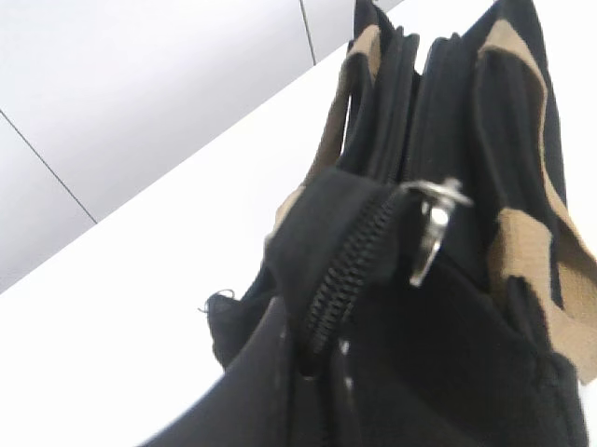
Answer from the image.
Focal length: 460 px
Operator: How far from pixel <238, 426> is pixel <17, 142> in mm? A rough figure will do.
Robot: 479
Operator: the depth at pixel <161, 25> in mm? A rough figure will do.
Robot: 492
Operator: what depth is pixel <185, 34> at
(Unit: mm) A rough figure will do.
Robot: 513
